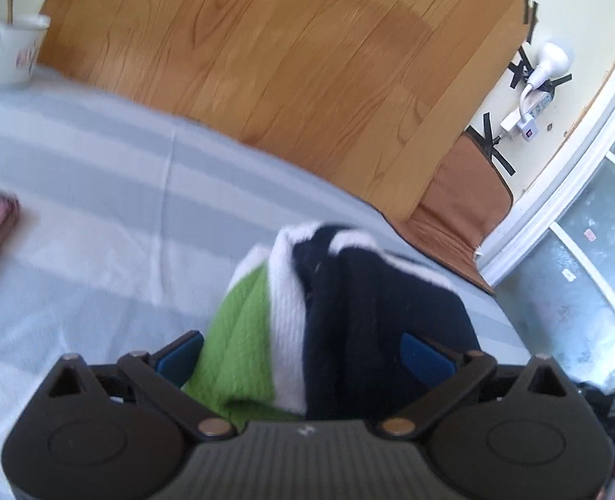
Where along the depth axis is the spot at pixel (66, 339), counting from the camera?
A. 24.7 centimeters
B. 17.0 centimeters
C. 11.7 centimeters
C
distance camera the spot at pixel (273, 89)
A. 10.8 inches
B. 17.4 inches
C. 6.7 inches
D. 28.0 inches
B
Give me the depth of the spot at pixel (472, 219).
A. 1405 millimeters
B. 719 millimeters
B
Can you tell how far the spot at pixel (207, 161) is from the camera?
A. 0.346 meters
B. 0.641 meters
A
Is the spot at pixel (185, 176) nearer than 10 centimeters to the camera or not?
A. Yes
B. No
B
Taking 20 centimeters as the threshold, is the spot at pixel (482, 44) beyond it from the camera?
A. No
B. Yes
B
